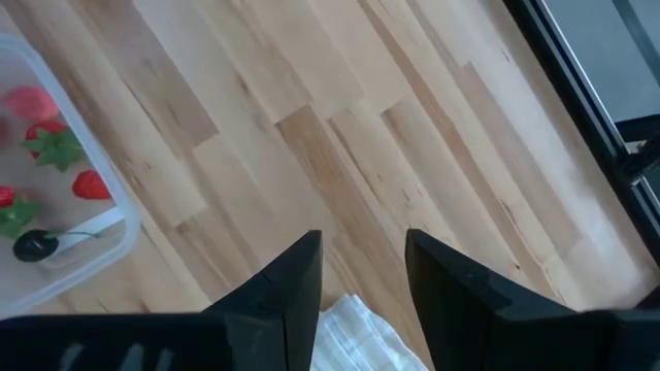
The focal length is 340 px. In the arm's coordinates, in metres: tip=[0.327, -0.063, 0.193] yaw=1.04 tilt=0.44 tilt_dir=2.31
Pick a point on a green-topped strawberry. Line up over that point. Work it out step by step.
Green-topped strawberry: at (52, 143)
Where the gripper would land: (317, 219)
Gap right in the image ≈ -0.203 m
Gap up in the image ≈ 0.059 m
Image right, in the arm's axes = (cos(yaw), sin(yaw)) = (cos(1.04), sin(1.04)) = (0.506, 0.862)
Image up, in the arm's axes = (-sin(yaw), cos(yaw)) = (-0.862, 0.506)
Move = gap right × image right + gap up × image up = -0.203 × (0.506, 0.862) + 0.059 × (-0.862, 0.506) = (-0.154, -0.145) m
New position = tip + move = (0.327, -0.063) + (-0.154, -0.145) = (0.173, -0.208) m
Length of the move = √((-0.154)² + (-0.145)²) = 0.212 m
Lined up before moving (within 0.02 m)? 0.212 ≥ 0.02, so no
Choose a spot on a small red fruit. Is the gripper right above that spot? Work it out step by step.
Small red fruit: at (90, 190)
Where the gripper would land: (317, 219)
Gap right in the image ≈ -0.183 m
Gap up in the image ≈ 0.026 m
Image right, in the arm's axes = (cos(yaw), sin(yaw)) = (cos(1.04), sin(1.04)) = (0.506, 0.862)
Image up, in the arm's axes = (-sin(yaw), cos(yaw)) = (-0.862, 0.506)
Move = gap right × image right + gap up × image up = -0.183 × (0.506, 0.862) + 0.026 × (-0.862, 0.506) = (-0.115, -0.145) m
New position = tip + move = (0.327, -0.063) + (-0.115, -0.145) = (0.212, -0.208) m
Length of the move = √((-0.115)² + (-0.145)²) = 0.185 m
Lined up (within 0.02 m)? 0.185 ≥ 0.02, so no
